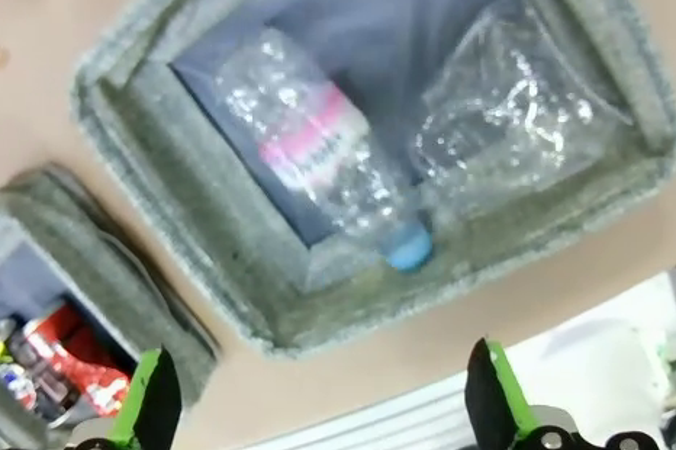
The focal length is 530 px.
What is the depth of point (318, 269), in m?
0.376
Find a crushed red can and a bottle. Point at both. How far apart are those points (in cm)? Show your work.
Crushed red can: pixel (60, 336), depth ~ 43.1 cm
Bottle: pixel (312, 135), depth ~ 28.9 cm
Difference in the image plane ~ 25.5 cm
Depth difference = 43.1 - 28.9 = 14.2 cm
Distance = sqrt(difference in the image plane**2 + depth difference**2) = sqrt(25.5**2 + 14.2**2) = 29.2 cm
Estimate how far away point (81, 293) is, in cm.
35.3
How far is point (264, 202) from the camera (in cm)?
36.8
